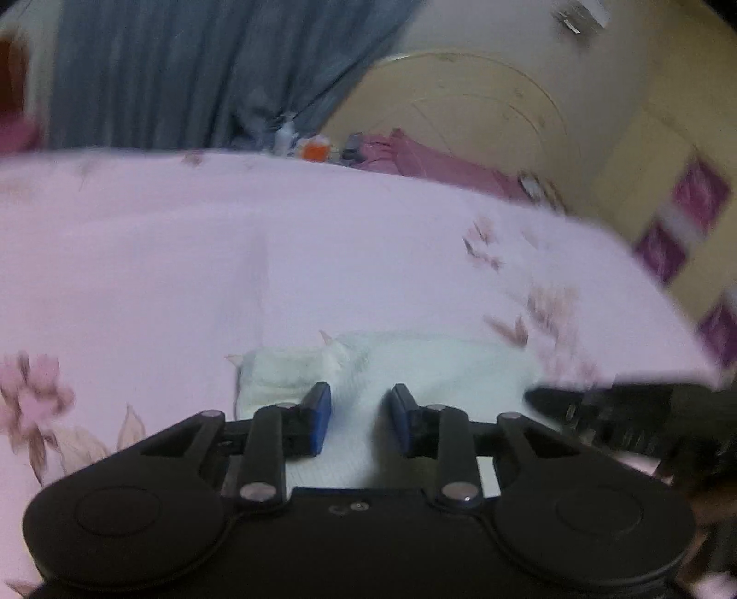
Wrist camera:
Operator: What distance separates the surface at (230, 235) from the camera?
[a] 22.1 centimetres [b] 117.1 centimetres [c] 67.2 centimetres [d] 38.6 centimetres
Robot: a
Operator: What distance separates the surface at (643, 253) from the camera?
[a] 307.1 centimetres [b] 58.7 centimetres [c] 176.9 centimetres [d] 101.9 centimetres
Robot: c
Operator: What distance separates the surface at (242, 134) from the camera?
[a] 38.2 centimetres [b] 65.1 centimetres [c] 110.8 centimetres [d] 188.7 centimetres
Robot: c
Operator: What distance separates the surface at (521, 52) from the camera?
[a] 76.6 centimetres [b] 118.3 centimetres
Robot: b
